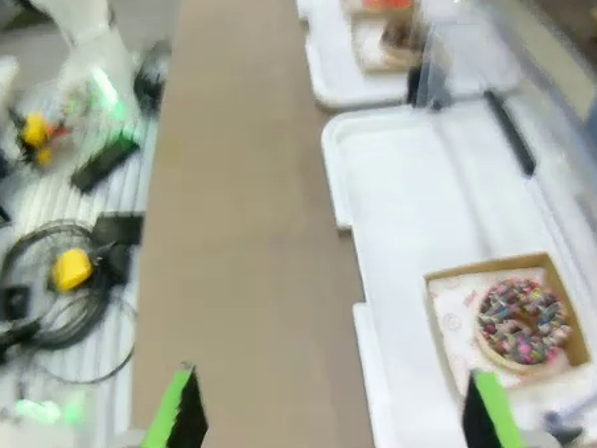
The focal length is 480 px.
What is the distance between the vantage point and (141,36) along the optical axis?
99.06 inches

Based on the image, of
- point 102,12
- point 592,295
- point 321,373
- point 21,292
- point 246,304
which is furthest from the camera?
point 102,12

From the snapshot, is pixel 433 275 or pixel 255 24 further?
pixel 255 24

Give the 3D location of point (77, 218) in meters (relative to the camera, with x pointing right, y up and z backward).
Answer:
(-0.400, 0.013, -0.806)

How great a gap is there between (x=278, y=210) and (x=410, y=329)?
216mm

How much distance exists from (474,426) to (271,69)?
0.71 m

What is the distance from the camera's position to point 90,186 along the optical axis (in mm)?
838

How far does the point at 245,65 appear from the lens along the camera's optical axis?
0.77 m

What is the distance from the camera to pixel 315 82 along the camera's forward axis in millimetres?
682

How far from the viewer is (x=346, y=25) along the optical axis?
2.626 feet

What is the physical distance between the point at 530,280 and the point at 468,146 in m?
0.22

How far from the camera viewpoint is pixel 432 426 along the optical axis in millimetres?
398

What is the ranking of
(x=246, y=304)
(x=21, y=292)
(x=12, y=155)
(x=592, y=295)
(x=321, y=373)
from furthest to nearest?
(x=12, y=155) → (x=21, y=292) → (x=246, y=304) → (x=321, y=373) → (x=592, y=295)

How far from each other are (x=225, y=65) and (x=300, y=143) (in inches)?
9.86

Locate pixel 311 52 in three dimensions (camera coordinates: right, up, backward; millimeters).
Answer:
(19, 273, -729)

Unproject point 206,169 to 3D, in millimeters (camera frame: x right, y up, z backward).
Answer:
(-123, 73, -633)

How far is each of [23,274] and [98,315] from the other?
199mm

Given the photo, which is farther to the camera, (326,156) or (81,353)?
(81,353)

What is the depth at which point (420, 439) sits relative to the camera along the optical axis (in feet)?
1.28

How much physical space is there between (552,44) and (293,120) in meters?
2.17

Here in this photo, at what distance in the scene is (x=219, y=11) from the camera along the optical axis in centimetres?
91.5

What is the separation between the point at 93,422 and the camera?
0.58m

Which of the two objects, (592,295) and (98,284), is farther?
(98,284)
